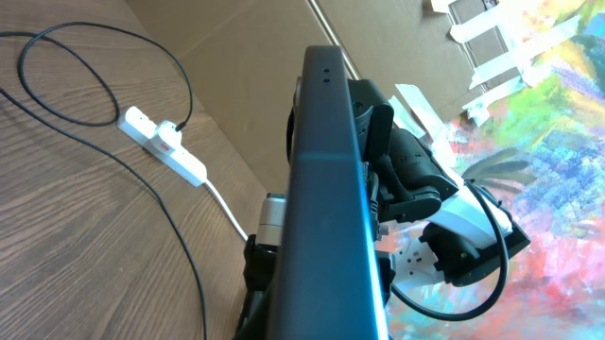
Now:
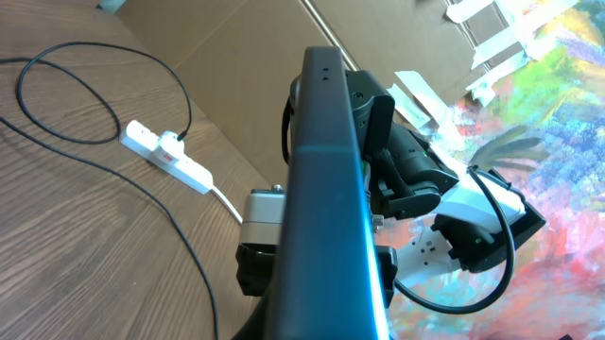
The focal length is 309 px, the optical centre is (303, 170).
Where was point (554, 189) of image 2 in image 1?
[537, 212]
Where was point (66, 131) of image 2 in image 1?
[65, 110]
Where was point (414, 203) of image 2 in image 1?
moved
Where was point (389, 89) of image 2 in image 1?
[389, 100]
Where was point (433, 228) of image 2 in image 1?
[421, 239]
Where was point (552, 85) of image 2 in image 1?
[544, 112]
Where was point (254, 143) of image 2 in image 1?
[250, 140]
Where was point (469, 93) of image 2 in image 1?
[465, 111]
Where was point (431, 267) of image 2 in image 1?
[416, 277]
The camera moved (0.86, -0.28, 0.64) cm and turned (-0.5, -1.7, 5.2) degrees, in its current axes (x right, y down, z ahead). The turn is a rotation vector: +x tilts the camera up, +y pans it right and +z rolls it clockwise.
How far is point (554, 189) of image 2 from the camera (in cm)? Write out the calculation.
In image 1: (537, 212)
Lens distortion: small
Corrected for the turn = (537, 212) rotated by (0.5, 1.7, -5.2) degrees = (554, 188)
Disparity in y = 188 - 189 = -1 px, too small to triangulate
Depth by eye ≈ 100.8 cm
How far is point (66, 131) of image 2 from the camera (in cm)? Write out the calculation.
In image 1: (65, 110)
Lens distortion: small
Corrected for the turn = (65, 110) rotated by (0.5, 1.7, -5.2) degrees = (75, 130)
Disparity in x = 75 - 66 = 9 px, too small to triangulate
Depth by eye ≈ 47.3 cm
